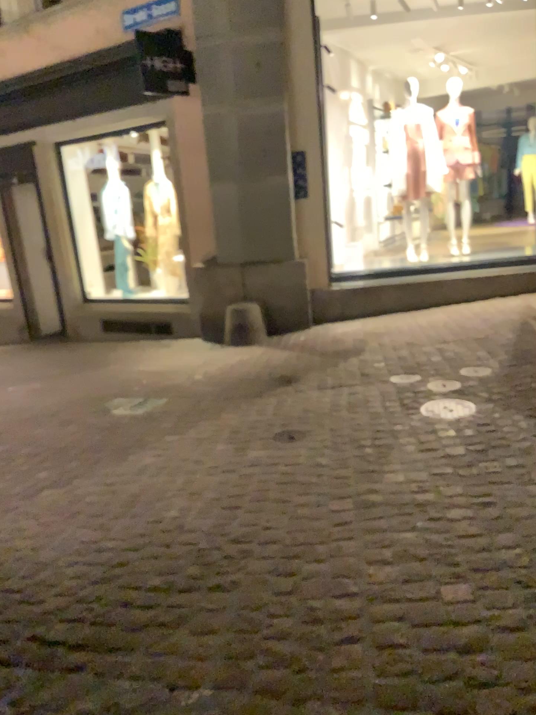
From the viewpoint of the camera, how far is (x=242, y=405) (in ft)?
13.6

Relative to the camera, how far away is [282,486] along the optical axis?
2.83 m

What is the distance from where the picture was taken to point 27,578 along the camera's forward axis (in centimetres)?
231

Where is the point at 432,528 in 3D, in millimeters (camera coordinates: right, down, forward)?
(620, 643, 2277)

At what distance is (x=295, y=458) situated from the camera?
123 inches

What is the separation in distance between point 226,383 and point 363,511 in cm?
241

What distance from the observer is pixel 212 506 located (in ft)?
8.95

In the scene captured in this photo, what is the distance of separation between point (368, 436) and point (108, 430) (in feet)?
5.79

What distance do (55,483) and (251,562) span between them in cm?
146

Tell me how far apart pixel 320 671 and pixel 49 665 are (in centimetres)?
82

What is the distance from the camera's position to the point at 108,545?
2485 mm

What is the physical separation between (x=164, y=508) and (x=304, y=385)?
1823 millimetres

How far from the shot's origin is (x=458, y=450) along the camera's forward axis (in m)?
2.94

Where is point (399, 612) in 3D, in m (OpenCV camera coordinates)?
(0.40, 0.78, 1.84)

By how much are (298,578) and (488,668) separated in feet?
2.24

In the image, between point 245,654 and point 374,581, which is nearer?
point 245,654

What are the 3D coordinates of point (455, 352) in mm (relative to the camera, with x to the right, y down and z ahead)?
(1418, -39, 4569)

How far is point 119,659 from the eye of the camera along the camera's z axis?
5.91 feet

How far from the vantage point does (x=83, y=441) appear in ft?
12.6
